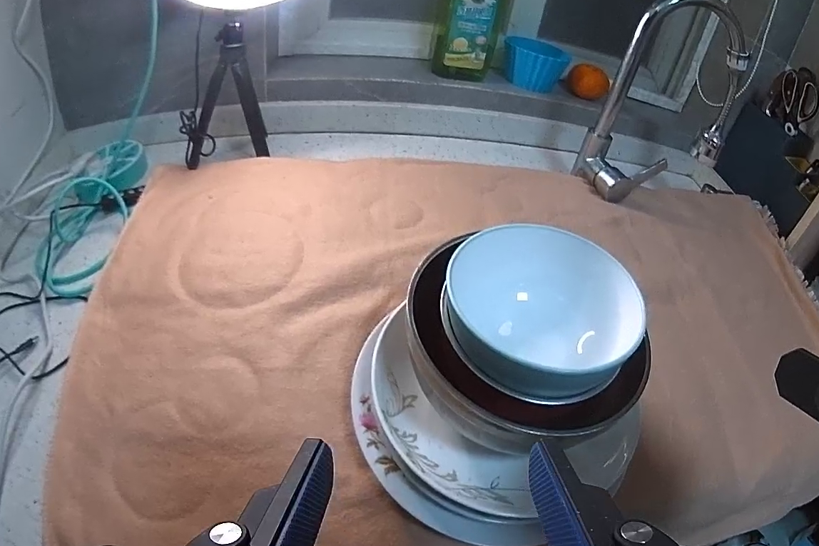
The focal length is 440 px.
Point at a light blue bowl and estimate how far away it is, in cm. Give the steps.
Position in the image: (544, 312)
Endpoints: (449, 264), (629, 355)
Size in the image = √((629 − 449)² + (355 − 264)²) = 202 px
Real size ≈ 10.3 cm
Depth = focal length × real size / size in the image = 440 × 10.3 / 202 = 22.4 cm
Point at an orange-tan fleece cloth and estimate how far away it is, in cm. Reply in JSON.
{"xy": [239, 295], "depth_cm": 33.8}
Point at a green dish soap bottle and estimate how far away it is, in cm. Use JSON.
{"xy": [473, 15], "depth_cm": 48.9}
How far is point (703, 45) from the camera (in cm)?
59.9
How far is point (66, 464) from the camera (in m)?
0.222
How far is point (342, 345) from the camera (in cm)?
32.6
